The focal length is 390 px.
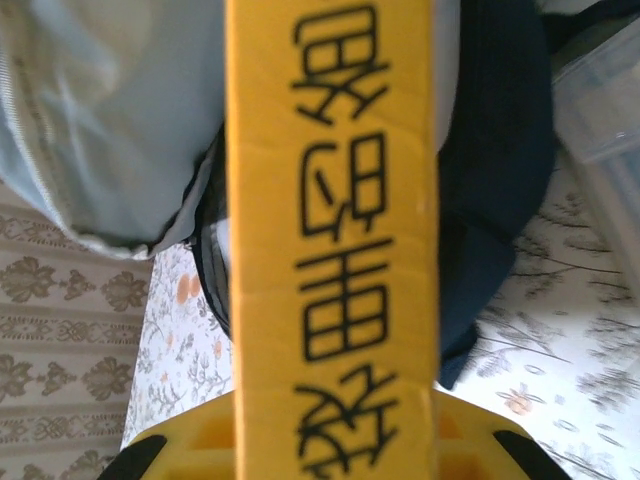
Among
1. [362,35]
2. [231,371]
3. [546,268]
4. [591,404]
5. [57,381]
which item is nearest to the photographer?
[362,35]

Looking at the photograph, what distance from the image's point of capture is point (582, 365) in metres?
0.16

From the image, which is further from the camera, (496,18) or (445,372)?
(445,372)

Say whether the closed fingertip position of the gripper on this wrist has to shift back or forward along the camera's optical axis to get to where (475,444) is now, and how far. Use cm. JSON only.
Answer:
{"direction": "back", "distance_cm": 3.4}

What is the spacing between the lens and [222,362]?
1.262 feet

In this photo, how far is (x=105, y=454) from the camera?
0.61 metres

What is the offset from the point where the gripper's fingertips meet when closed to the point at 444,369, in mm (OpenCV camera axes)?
(59, 29, 100)

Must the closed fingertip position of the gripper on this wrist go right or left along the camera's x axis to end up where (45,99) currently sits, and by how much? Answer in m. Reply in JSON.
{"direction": "left", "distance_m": 0.102}

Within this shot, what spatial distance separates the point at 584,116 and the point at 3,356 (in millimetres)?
713

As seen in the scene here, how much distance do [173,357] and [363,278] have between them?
49.3cm

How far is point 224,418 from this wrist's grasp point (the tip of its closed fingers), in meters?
0.03

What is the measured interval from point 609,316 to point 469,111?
0.10 m

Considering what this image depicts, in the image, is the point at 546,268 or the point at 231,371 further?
the point at 231,371

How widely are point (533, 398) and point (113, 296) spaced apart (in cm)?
64.8

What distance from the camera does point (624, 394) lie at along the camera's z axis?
0.474 feet

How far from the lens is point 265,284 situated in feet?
0.16

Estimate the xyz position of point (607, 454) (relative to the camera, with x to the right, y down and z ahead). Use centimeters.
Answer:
(10.6, 8.0, 14.5)

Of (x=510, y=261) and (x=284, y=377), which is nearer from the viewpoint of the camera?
(x=284, y=377)

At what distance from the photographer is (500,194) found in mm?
165

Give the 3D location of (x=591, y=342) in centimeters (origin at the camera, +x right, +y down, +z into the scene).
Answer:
(10.8, 4.1, 15.5)

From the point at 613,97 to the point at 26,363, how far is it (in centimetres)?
72.2

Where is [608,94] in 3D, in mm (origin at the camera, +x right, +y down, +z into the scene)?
(126, -64, 170)

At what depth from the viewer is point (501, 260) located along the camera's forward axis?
0.16 metres

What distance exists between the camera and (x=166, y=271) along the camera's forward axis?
56.7cm

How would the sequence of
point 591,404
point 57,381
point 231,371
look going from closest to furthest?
point 591,404
point 231,371
point 57,381

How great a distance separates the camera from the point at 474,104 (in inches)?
6.42

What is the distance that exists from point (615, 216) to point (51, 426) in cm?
72.5
